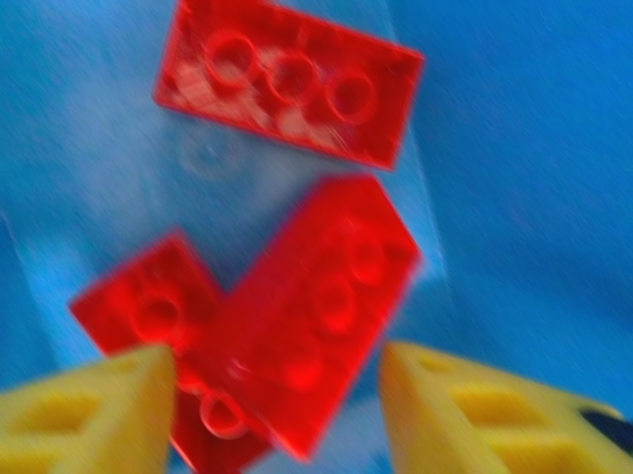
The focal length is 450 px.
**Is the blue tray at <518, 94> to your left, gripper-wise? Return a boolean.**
False

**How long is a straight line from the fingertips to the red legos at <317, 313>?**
From the fingertips, the distance to the red legos at <317, 313> comes to 1.7 cm.

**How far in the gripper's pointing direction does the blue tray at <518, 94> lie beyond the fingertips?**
Measured along the approach axis, the fingertips are short of the blue tray at <518, 94> by 2.9 cm.

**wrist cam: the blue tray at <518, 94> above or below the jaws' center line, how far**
In the gripper frame, the vertical correction needed to align with the blue tray at <518, 94> is 5.0 cm up.

